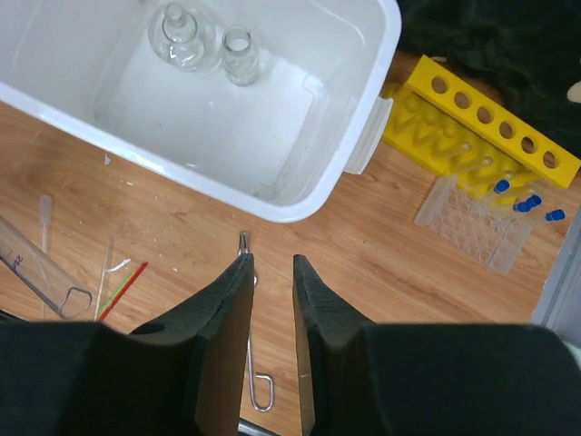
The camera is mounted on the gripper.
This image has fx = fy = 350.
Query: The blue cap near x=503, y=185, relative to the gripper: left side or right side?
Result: right
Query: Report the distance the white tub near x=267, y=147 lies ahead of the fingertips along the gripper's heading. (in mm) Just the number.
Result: 293
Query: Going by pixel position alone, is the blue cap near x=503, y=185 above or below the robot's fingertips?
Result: above
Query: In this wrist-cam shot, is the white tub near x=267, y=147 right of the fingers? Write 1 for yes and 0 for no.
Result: 0
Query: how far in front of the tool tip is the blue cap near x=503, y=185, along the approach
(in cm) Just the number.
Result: 21.8
